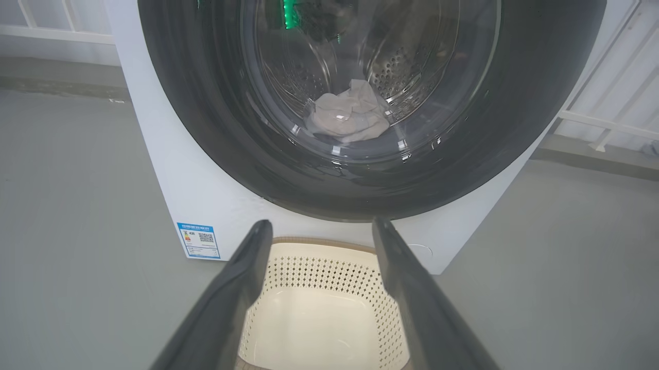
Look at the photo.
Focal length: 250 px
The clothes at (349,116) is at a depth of 382 millimetres.
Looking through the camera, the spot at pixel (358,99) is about 386 millimetres away.
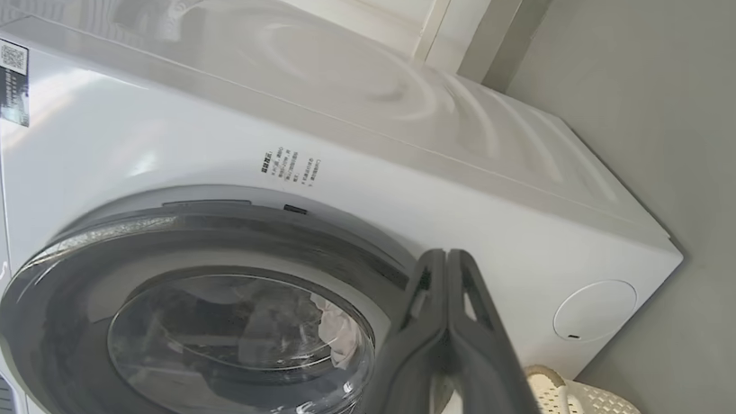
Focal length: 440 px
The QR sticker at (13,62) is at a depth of 327 millimetres.
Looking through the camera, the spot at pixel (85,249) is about 365 millimetres away.
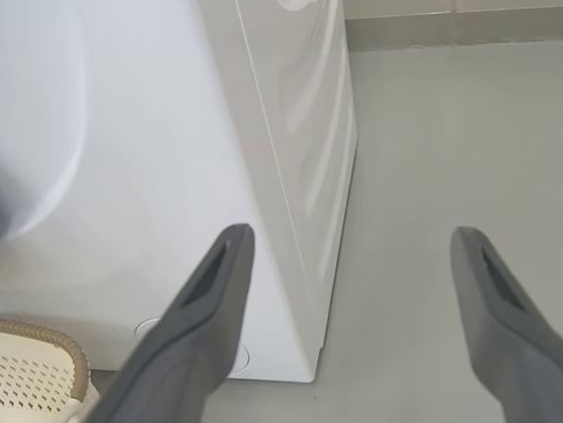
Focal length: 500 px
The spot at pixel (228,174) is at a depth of 292 millimetres.
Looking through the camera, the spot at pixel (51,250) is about 384 millimetres away.
